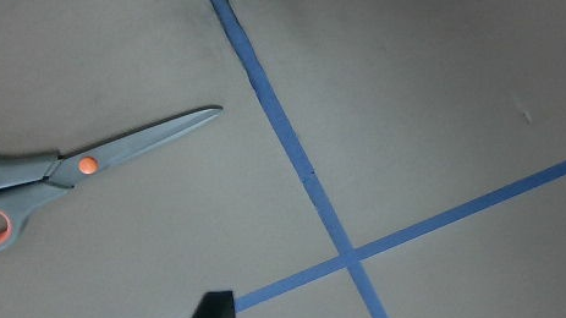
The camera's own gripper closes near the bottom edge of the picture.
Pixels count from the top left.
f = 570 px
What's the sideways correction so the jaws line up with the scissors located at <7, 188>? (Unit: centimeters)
21.3 cm left
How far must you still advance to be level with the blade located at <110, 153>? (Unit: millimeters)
165 mm
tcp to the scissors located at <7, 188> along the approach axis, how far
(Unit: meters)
0.160 m
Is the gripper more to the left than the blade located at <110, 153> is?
no
